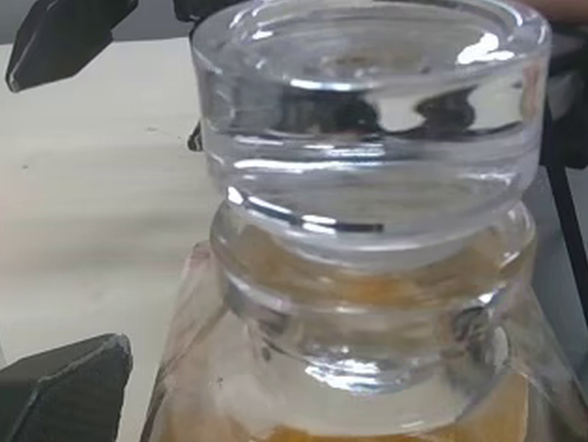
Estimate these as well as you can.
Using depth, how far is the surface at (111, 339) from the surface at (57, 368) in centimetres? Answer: About 1.8 cm
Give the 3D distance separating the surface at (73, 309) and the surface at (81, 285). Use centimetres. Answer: About 1.8 cm
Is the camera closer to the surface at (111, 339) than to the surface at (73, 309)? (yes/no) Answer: Yes
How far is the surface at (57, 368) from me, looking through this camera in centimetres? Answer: About 7.9 cm
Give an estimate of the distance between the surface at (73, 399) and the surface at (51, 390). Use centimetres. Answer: About 0.6 cm
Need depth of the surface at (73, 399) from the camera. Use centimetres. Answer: About 7.9 cm
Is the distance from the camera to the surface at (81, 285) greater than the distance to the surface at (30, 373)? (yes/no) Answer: Yes
